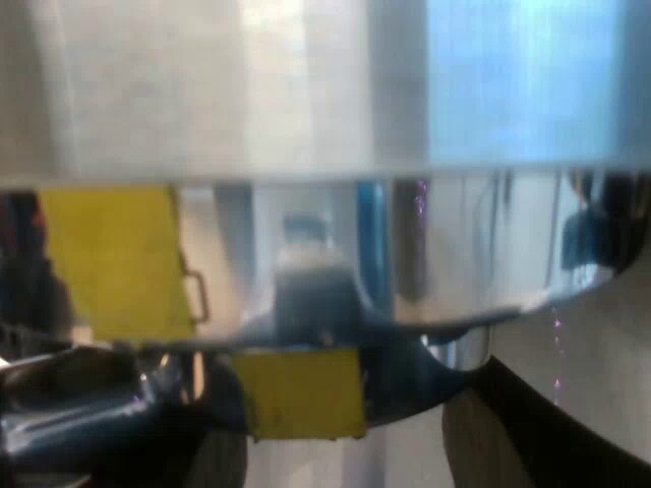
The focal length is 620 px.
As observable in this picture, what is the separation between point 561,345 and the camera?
0.16 metres

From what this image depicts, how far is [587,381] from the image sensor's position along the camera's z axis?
158mm

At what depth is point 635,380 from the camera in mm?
155

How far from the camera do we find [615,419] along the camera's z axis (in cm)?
15.8

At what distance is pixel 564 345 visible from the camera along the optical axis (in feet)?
0.52

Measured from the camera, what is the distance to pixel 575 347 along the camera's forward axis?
0.518 feet
